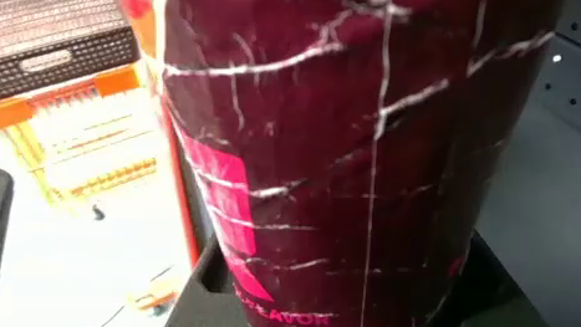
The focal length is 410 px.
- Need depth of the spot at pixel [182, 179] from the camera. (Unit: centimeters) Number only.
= 30.6
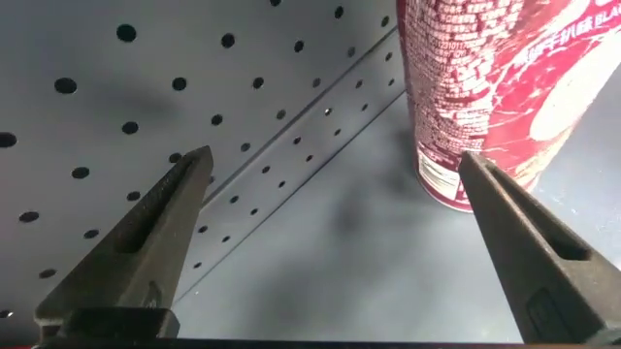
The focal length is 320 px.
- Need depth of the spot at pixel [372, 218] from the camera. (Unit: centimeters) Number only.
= 18.8
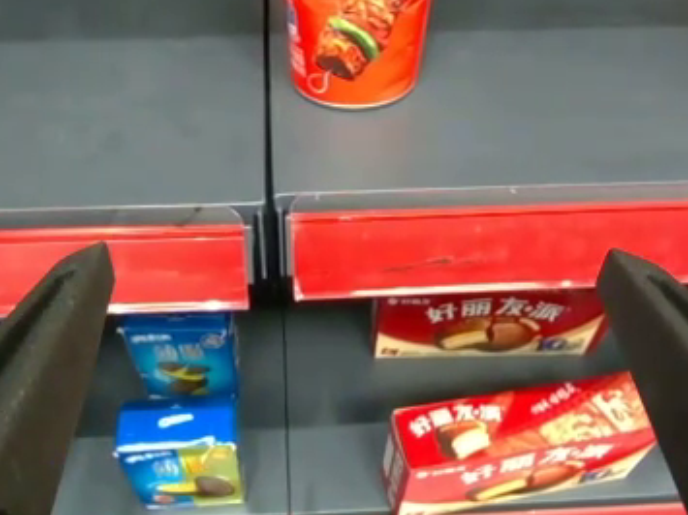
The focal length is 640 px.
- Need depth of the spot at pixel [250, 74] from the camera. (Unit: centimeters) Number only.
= 36.2
